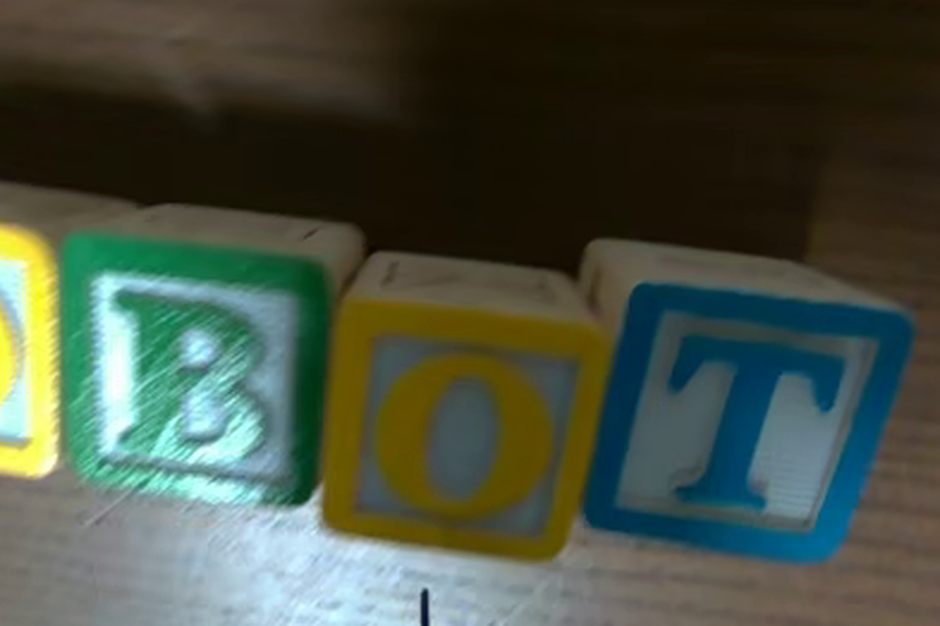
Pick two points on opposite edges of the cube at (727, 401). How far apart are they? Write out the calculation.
Physical span ≈ 3.0 cm
Edge pixels: (610, 383), (884, 426)
Span in pixels = sqrt((884 - 610)^2 + (426 - 383)^2) = 277 px
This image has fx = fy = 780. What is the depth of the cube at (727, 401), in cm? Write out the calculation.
Depth = focal length * physical span / span in pixels = 780 * 3.0 / 277 = 8.4 cm
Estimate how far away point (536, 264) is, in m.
0.109
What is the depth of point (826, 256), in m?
0.105
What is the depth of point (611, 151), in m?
0.103
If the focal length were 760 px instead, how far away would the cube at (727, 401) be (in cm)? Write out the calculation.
Depth = focal length * physical span / span in pixels = 760 * 3.0 / 277 = 8.2 cm
